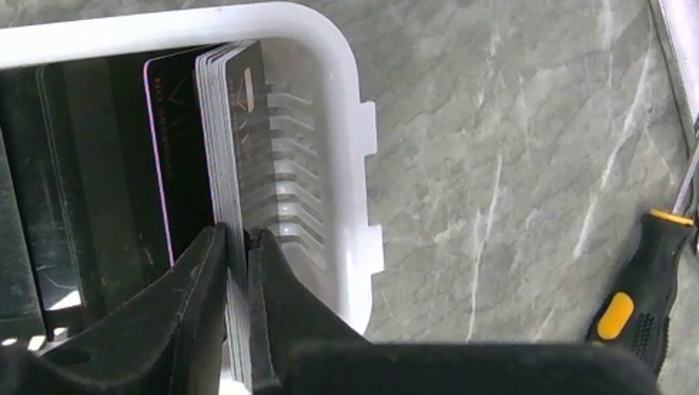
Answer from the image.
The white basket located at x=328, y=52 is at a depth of 0.16 m.
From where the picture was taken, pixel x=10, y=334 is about 0.17 m away.
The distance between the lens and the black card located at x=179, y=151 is 0.17 m.
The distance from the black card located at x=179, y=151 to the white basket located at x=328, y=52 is 0.05 m.
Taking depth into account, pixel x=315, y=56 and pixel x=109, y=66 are 0.06 m apart.
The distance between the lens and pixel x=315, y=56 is 0.16 m.
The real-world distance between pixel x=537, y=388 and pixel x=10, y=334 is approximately 0.18 m.
